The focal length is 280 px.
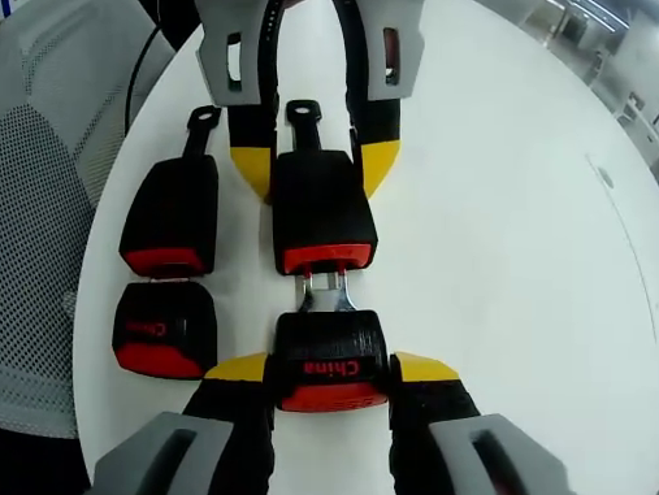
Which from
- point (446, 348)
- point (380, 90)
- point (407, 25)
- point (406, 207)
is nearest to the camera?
point (407, 25)

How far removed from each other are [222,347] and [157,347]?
0.122ft

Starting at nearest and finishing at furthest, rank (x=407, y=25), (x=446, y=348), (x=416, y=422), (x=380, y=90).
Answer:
1. (x=416, y=422)
2. (x=407, y=25)
3. (x=380, y=90)
4. (x=446, y=348)

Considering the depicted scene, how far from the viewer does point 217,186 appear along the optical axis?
0.149 meters

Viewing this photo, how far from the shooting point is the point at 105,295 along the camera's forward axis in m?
0.127

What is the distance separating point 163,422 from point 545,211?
314 millimetres

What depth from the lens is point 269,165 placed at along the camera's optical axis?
13.4 centimetres

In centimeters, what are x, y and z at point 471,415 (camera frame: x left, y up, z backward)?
(-4.2, -4.9, -6.2)

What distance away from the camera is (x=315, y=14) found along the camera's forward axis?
1.198 ft

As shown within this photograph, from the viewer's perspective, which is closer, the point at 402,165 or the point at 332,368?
the point at 332,368

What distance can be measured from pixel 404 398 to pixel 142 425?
0.134 m

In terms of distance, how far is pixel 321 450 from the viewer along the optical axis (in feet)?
0.359

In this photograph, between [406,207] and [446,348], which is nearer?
[446,348]

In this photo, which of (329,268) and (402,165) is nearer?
(329,268)

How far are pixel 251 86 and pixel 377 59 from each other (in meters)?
0.057

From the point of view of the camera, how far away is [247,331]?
13.4 centimetres

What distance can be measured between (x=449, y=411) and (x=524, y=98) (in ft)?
1.564

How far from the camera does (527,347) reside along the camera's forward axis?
145 mm

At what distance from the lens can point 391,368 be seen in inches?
4.12

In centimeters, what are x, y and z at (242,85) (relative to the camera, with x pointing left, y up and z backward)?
(3.7, 7.1, -10.1)

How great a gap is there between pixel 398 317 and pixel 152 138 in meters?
0.238

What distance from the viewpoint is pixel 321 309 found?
0.134 metres

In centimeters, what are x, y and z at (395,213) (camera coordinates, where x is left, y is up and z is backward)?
(-4.4, 2.3, -18.0)
